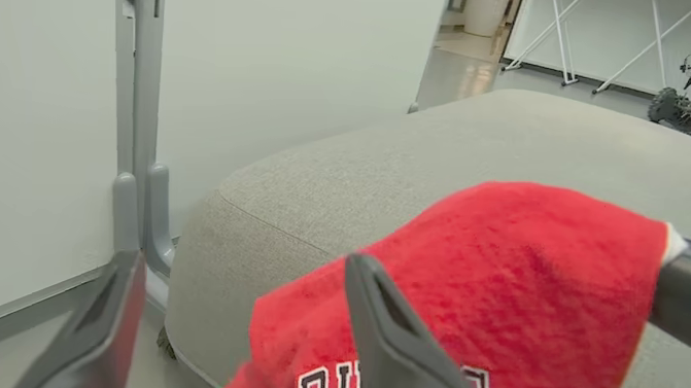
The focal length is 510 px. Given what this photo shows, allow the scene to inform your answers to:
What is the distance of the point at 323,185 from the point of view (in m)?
0.554

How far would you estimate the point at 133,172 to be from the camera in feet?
2.480

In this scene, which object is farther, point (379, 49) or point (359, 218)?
point (379, 49)

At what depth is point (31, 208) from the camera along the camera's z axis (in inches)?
24.18

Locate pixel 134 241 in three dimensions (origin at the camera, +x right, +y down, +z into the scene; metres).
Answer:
(-0.342, 0.075, 0.776)

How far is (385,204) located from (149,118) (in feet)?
1.370

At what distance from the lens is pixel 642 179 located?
2.596ft

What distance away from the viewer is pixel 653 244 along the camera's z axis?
0.492 ft

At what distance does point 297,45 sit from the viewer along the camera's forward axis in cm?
99.7

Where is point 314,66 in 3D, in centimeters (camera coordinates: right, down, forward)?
(-6.6, -26.2, 107.3)

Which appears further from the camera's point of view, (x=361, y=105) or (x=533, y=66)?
(x=533, y=66)

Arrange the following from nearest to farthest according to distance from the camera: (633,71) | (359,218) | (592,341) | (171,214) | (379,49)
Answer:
(592,341) → (359,218) → (171,214) → (379,49) → (633,71)

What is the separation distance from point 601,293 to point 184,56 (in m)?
0.738

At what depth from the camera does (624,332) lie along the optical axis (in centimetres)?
14.0

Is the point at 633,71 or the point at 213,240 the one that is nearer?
the point at 213,240

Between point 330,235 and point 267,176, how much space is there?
12.3 centimetres

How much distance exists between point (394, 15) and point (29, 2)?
895 mm

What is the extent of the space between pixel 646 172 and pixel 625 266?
77.2 cm

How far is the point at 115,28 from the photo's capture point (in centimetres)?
64.4

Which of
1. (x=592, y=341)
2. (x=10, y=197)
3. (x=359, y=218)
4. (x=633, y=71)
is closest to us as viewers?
(x=592, y=341)

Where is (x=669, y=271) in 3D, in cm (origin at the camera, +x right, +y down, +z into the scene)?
(8.3, 2.1, 14.8)

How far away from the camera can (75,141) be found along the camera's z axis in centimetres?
64.4

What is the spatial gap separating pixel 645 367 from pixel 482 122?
0.554 m
